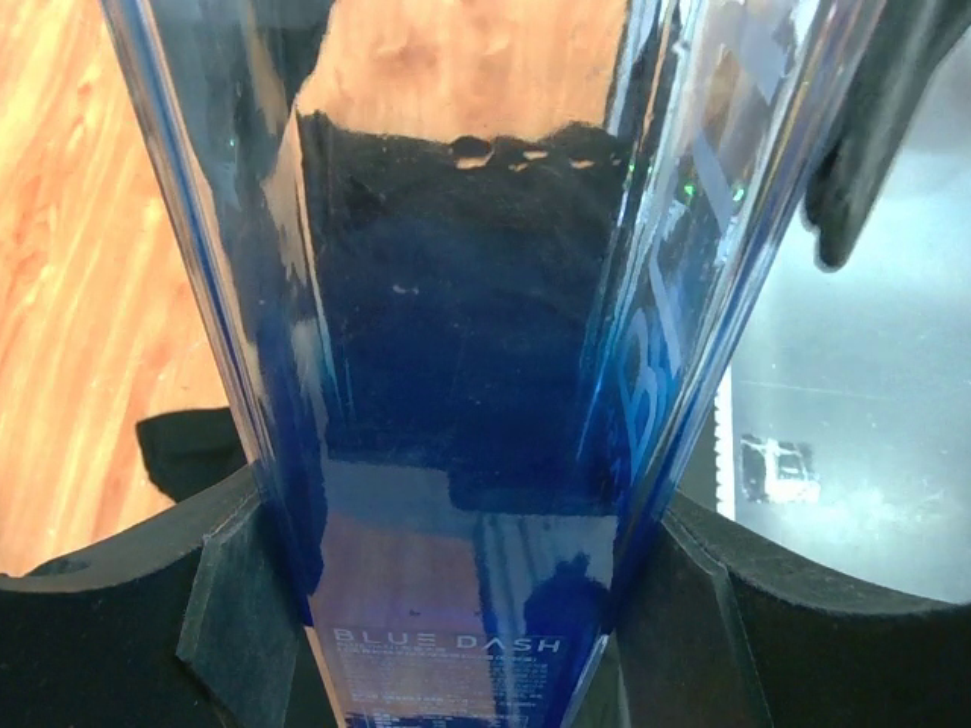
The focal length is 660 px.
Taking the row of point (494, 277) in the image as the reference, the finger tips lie below it.
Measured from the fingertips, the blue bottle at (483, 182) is 9.3 centimeters away.
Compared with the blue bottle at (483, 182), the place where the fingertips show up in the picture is lower.
